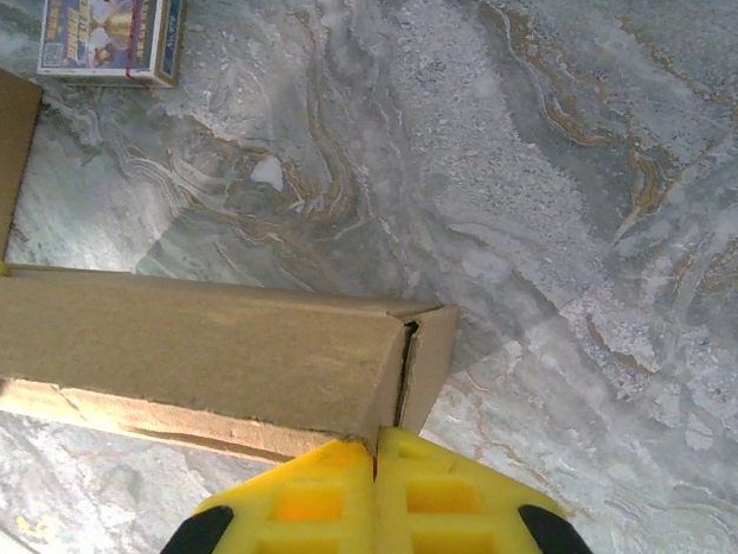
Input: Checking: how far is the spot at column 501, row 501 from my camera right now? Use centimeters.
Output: 6.4 centimeters
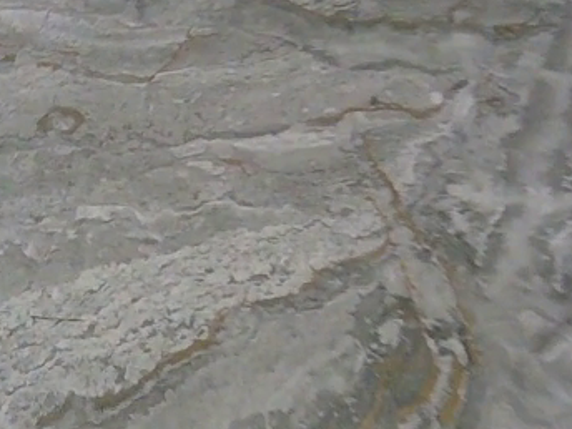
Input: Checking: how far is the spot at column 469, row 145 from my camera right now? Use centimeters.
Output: 21.3 centimeters
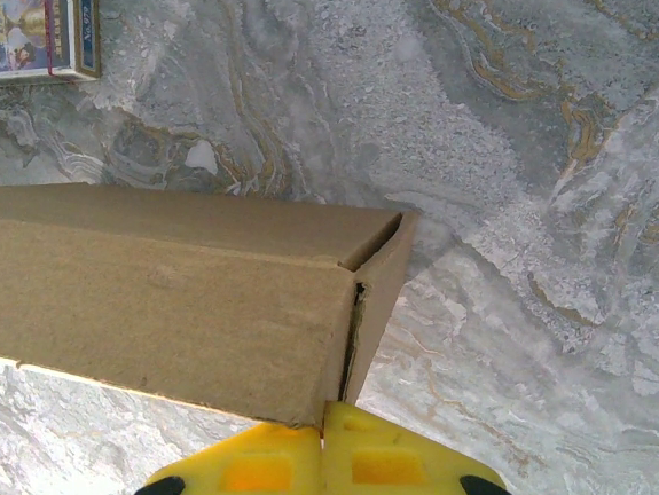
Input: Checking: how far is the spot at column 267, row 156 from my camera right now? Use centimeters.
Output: 25.0 centimeters
